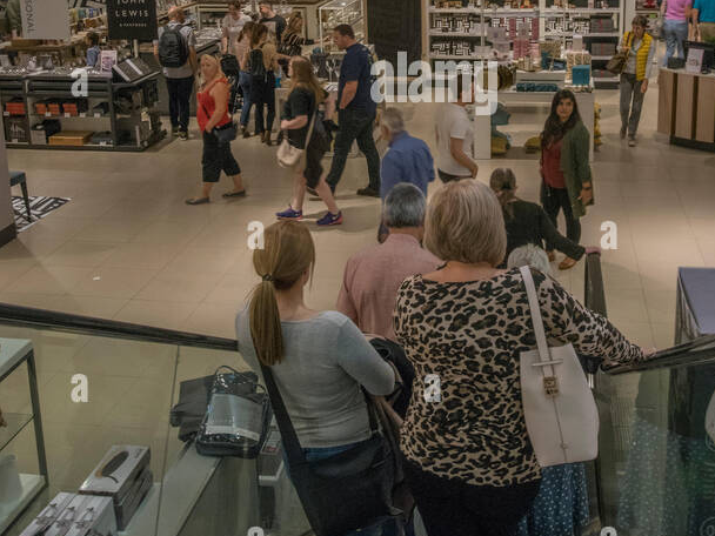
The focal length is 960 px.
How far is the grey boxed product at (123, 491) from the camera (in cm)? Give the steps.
Edges: (148, 447), (120, 531)
Actual span ≈ 31.0 cm
Apparent span = √((148 − 120)² + (531 − 447)²) = 89 px
Depth = focal length × actual span ÷ apparent span = 960 × 31.0 ÷ 89 = 334.4 cm
